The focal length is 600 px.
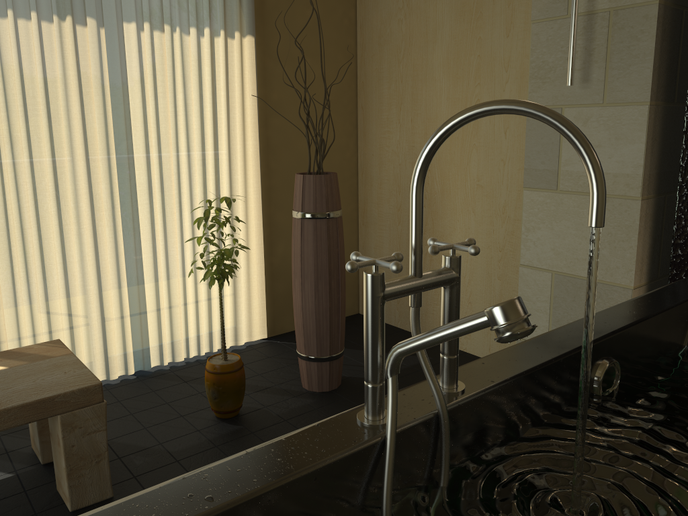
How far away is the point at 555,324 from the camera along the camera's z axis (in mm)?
2310

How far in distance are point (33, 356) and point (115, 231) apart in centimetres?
78

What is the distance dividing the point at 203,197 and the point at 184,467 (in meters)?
1.35

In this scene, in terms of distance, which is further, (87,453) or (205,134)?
(205,134)

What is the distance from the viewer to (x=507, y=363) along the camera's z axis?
1.08 m

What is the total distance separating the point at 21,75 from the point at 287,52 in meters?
1.32

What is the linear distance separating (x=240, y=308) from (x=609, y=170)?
194 centimetres

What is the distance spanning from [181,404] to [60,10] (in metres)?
1.72

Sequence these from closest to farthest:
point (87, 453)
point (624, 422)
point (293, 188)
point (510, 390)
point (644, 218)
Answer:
point (510, 390) < point (624, 422) < point (87, 453) < point (644, 218) < point (293, 188)

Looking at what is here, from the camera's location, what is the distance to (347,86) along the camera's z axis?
11.4 ft

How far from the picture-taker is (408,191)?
3300mm

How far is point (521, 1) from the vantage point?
8.52ft

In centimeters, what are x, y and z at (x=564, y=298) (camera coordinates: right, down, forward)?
(84, 19, 227)

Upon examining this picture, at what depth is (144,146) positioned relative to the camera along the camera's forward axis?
2.75 metres

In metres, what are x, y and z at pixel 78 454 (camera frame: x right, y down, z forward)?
(-0.82, 0.64, 1.85)

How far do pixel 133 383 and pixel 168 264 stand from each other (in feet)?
1.91

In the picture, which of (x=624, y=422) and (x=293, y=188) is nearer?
(x=624, y=422)

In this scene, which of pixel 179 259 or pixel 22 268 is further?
pixel 179 259

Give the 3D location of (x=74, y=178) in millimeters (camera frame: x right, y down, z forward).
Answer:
(-1166, -305, 2576)

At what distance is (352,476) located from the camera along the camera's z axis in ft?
2.65

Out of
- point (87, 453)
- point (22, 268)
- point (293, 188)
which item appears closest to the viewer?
point (87, 453)

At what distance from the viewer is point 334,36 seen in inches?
132

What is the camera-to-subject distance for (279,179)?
327 centimetres
